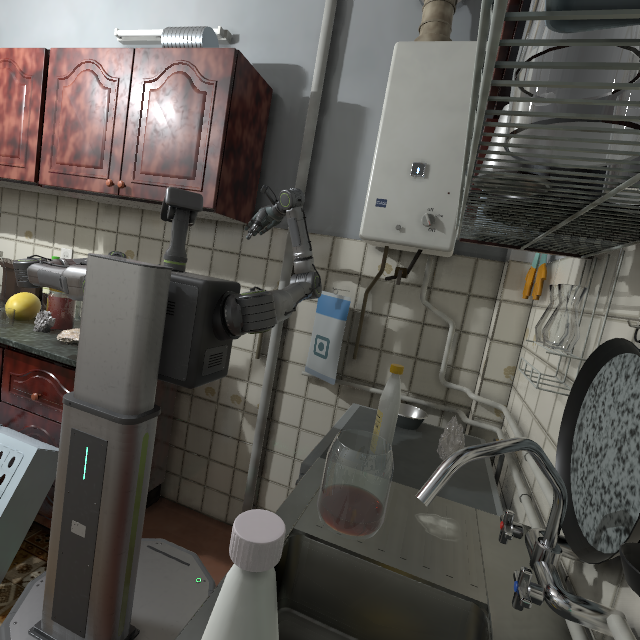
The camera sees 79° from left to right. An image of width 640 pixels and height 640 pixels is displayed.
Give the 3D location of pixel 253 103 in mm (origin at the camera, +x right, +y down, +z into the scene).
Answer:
(-283, -923, 1663)

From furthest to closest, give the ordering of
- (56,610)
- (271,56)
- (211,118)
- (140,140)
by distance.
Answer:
(271,56) > (140,140) > (211,118) > (56,610)

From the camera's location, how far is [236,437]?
1.966 metres

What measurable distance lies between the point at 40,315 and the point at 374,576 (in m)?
1.814

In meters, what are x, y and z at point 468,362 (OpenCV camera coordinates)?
(0.610, 0.175, 1.602)

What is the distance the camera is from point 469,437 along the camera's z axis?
1.469m

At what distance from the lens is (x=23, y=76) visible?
1814 millimetres

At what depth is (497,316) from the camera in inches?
57.50

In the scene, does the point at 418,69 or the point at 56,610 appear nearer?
the point at 56,610

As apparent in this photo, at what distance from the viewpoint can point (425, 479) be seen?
1.082 metres

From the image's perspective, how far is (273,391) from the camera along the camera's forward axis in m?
1.886

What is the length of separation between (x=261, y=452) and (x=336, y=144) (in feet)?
4.886

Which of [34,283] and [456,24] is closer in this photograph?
[34,283]

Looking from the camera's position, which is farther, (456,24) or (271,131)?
(271,131)

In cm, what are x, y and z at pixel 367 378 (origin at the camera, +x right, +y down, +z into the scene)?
(21.2, 26.1, 173.7)

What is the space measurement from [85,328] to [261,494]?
1324 mm

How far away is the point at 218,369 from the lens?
1.127m

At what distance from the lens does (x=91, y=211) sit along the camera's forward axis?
7.102 feet

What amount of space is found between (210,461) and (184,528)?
0.329 meters

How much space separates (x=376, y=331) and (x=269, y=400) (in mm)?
610

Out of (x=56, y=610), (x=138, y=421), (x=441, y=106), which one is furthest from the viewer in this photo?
(x=441, y=106)

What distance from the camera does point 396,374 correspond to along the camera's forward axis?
3.679ft

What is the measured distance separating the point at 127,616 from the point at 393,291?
139.8 cm
